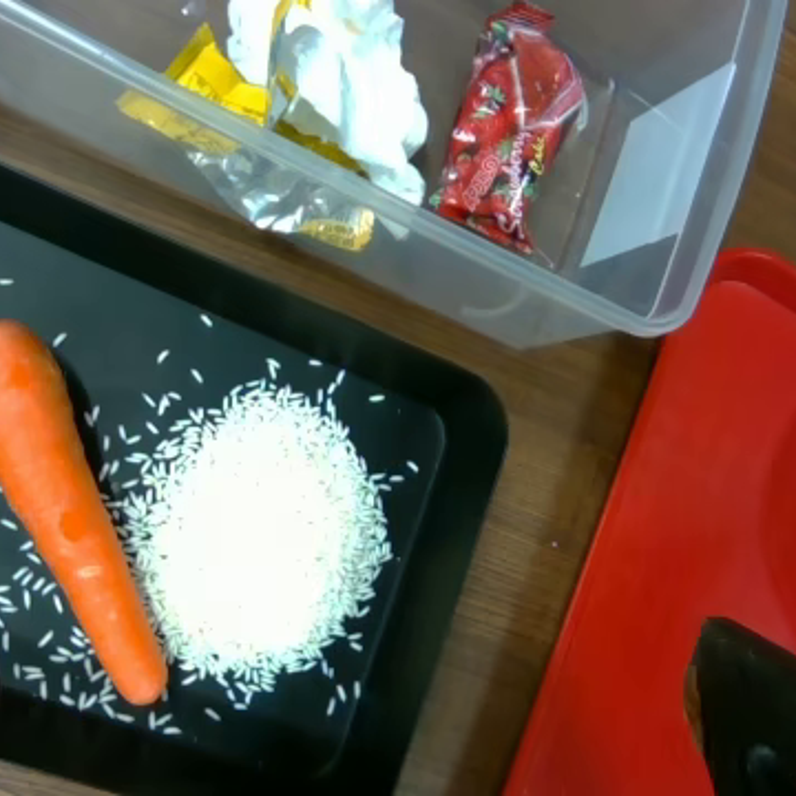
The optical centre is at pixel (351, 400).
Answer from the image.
quick one: x, y, z of the red wrapper from the camera in millimeters? axes x right, y down, z forward.
(77, -133, 319)
Give the vector from the gripper fingertips to the carrot in millimeters, in the camera frame with x right, y down, z forward.
(-118, -40, 149)
What would the coordinates of the white tissue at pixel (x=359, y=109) be in the camera's reference frame (x right, y down, z forward), in millimeters?
(5, -117, 288)
